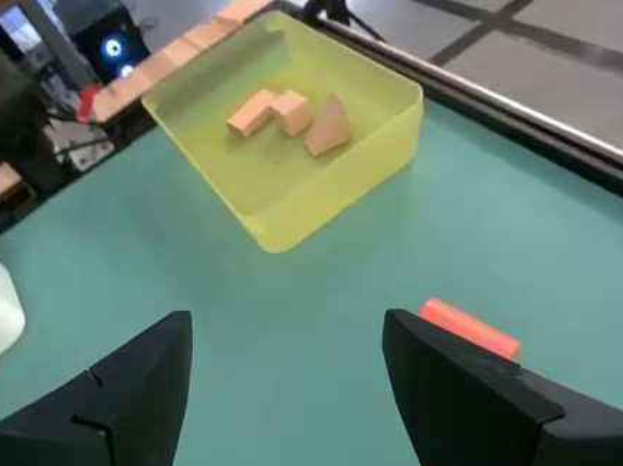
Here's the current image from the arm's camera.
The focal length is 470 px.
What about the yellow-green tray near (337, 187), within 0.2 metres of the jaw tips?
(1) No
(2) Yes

1

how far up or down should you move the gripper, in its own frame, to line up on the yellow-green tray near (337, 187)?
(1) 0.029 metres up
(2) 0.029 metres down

2

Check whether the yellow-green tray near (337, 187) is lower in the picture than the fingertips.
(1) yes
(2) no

2

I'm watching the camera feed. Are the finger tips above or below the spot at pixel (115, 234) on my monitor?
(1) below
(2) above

1

